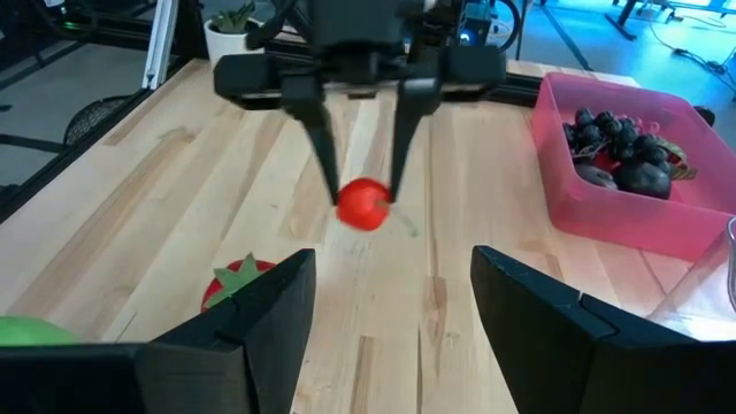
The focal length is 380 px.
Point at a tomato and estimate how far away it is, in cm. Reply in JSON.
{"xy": [363, 197], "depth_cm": 25.2}
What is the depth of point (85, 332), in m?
0.260
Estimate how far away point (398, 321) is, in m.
0.291
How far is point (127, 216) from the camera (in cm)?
33.9
